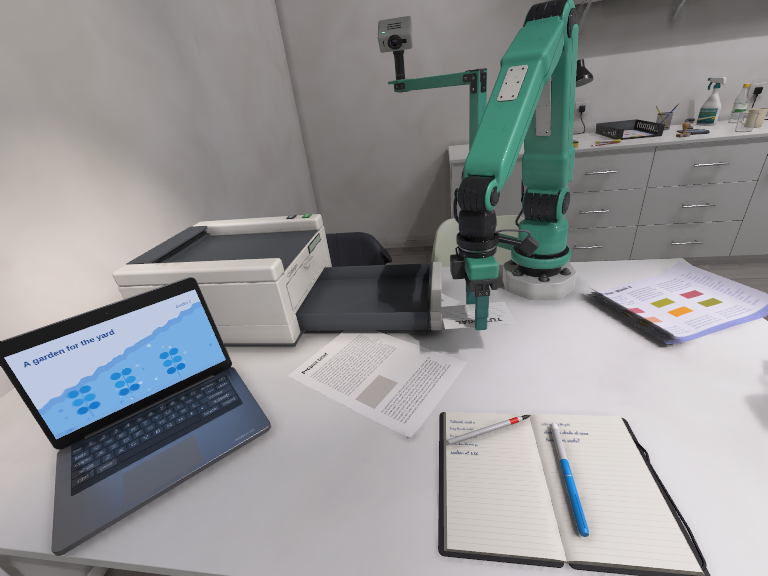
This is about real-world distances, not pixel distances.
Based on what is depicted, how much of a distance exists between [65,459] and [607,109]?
10.345ft

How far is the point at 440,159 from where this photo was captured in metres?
2.783

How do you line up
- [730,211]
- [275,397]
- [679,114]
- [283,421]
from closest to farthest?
[283,421] → [275,397] → [730,211] → [679,114]

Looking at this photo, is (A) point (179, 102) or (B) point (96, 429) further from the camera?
(A) point (179, 102)

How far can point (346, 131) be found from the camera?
2778 mm

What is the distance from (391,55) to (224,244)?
7.140 feet

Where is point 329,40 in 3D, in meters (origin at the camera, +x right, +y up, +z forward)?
(-0.375, 1.701, 2.503)

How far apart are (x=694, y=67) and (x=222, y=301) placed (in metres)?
3.110

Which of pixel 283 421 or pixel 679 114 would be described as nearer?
pixel 283 421

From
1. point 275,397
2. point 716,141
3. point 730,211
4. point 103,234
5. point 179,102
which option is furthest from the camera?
point 730,211

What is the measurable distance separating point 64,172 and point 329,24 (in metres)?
2.086

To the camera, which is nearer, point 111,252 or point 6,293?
point 6,293

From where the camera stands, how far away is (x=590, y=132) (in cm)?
255.7

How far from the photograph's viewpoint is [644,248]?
234.4 cm

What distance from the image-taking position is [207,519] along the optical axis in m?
0.500

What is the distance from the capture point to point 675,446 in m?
0.519

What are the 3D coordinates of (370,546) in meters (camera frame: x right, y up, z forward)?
(-0.017, -0.318, 0.448)

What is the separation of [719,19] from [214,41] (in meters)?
2.888

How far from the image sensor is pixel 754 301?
0.769 m

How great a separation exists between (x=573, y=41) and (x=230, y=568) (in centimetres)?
94.1

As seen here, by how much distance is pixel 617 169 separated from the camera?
2141 mm

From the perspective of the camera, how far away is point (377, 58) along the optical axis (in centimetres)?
251.6

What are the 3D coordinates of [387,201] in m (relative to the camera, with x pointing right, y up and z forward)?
(0.029, 0.713, 3.001)
